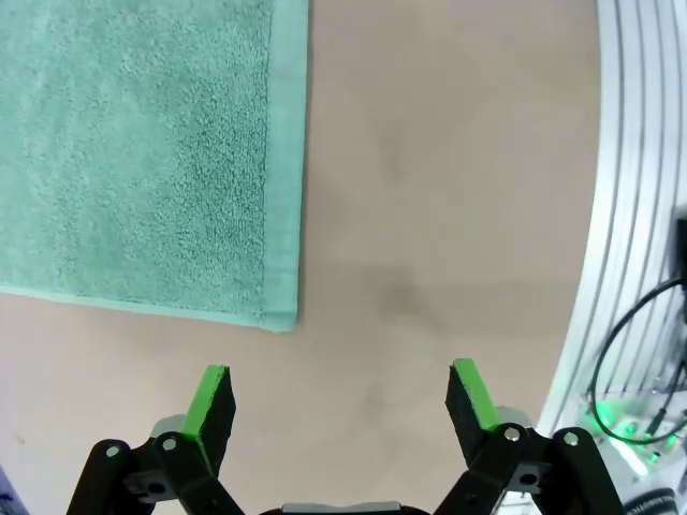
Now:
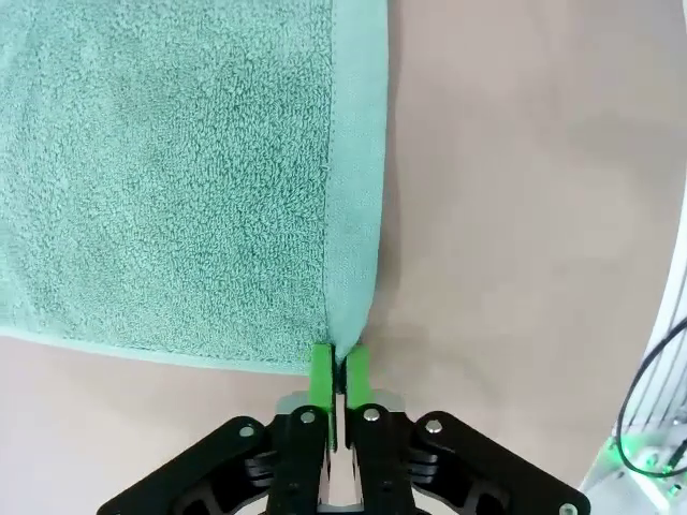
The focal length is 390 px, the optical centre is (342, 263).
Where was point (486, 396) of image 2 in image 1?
[430, 330]
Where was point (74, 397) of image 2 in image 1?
[106, 347]
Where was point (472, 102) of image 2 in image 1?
[399, 103]
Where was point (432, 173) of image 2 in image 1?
[371, 157]
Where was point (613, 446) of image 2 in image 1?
[589, 412]
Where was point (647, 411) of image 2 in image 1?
[623, 379]
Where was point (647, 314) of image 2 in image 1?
[570, 266]
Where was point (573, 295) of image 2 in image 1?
[494, 247]
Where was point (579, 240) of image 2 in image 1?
[494, 203]
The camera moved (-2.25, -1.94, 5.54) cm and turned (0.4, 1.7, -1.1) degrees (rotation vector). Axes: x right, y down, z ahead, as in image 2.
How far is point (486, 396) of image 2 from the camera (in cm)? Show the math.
Match in image 1: (430, 330)
Lens distortion: too large to triangulate
Estimated depth ~ 16.1 cm
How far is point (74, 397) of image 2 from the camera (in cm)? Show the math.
Match in image 1: (106, 347)
Lens distortion: too large to triangulate
Estimated depth ~ 17.8 cm
